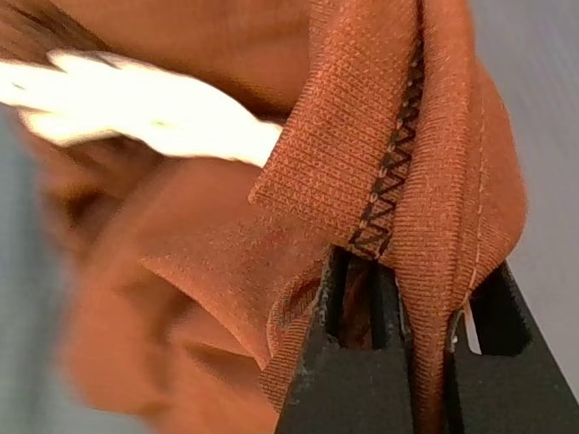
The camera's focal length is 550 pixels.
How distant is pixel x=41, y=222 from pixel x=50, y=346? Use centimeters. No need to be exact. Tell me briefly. distance from pixel x=50, y=346 to pixel x=41, y=222 is roughly 6 centimeters
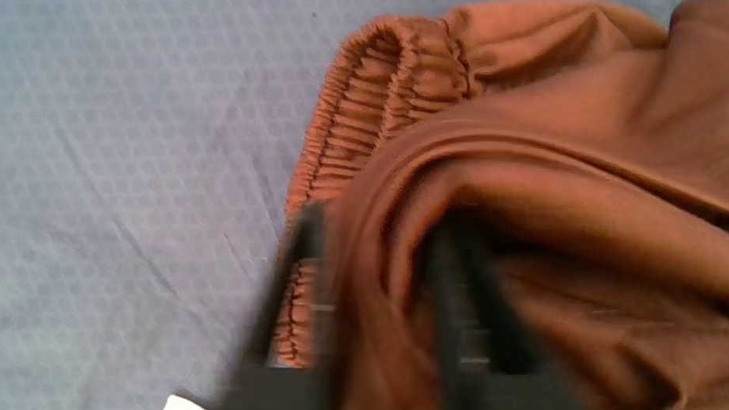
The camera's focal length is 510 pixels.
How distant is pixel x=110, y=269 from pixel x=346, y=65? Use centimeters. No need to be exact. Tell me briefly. distance from pixel x=346, y=65 to pixel x=110, y=269 is roughly 14 centimeters
